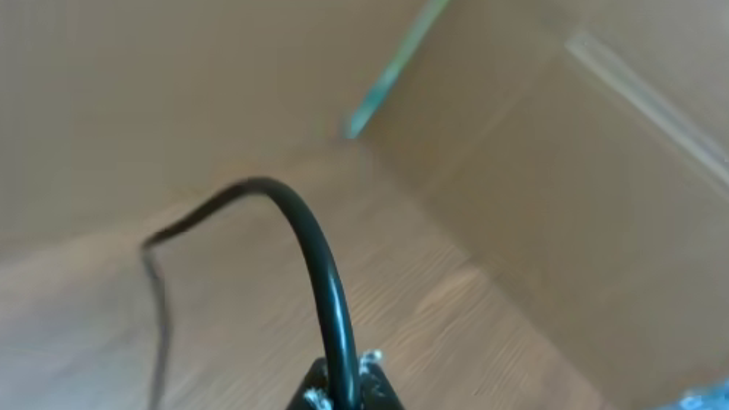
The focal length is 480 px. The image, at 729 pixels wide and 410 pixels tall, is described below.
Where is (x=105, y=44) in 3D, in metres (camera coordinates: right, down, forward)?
(-0.250, -0.155, 0.451)

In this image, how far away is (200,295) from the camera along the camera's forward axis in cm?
65.7

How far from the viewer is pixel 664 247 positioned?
2.681ft

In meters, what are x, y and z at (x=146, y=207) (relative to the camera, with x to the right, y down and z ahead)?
(-0.329, 0.004, 0.704)

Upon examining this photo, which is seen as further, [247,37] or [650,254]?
[650,254]

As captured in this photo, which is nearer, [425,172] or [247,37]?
[247,37]

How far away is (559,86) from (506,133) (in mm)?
125

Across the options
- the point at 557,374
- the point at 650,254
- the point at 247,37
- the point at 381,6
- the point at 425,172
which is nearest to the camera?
the point at 247,37

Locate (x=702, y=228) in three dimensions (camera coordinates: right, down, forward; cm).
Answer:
(54.9, 3.8, 77.7)

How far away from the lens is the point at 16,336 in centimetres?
51.4

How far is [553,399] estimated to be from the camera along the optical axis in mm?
868

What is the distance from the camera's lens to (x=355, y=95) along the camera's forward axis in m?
0.961

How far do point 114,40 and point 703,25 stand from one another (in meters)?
0.782

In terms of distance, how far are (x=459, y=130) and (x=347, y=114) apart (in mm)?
234

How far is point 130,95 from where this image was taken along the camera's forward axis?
52.3cm

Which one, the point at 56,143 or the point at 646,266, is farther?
the point at 646,266

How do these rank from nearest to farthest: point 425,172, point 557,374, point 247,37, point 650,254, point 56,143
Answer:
point 56,143
point 247,37
point 650,254
point 557,374
point 425,172

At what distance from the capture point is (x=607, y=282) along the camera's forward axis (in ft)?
2.917

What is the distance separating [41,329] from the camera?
532mm

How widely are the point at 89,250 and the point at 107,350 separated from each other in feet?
0.485

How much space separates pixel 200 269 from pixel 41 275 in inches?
7.76

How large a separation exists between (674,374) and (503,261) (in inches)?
14.23

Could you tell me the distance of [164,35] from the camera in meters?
0.496
